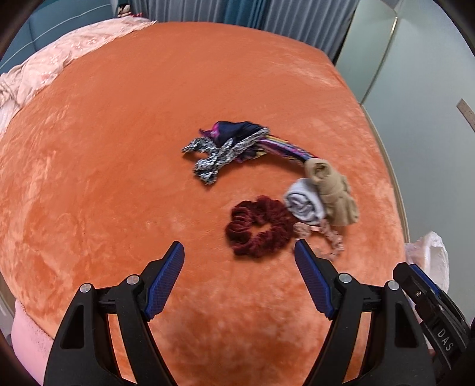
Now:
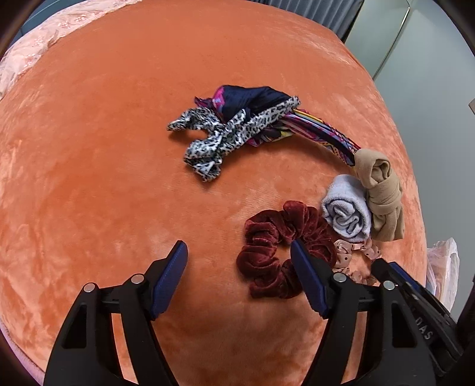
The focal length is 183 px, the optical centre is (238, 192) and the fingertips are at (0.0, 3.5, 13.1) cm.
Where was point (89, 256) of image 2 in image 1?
[126, 231]
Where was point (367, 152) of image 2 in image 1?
[311, 160]
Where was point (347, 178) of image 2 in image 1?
[303, 180]
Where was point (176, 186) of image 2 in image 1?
[188, 187]
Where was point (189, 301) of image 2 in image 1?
[194, 258]
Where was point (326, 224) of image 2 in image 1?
[287, 211]
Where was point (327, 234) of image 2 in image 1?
[286, 216]
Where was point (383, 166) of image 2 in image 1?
[323, 168]
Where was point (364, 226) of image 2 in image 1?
[316, 211]
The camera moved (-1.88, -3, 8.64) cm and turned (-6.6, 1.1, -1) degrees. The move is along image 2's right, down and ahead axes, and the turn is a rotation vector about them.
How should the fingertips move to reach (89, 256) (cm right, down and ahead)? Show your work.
In image 1: (126, 231)
Lens distortion: too large to triangulate
Depth ≈ 11.1 cm
Right of the camera ≈ -12.8 cm
Down from the camera ≈ 5.5 cm
Offset = (right, down, depth) - fingertips = (-12.8, 5.5, 11.1) - (0.0, 3.5, 13.1) = (-12.8, 2.0, -2.0) cm
Is that point where the fingertips would close? no
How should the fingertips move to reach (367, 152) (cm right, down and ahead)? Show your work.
In image 1: (311, 160)
Lens distortion: too large to triangulate
Depth ≈ 12.2 cm
Right of the camera ≈ 10.8 cm
Down from the camera ≈ -3.4 cm
Offset = (right, down, depth) - fingertips = (10.8, -3.4, 12.2) - (0.0, 3.5, 13.1) = (10.8, -6.9, -0.9) cm
Is that point where the fingertips would close? no
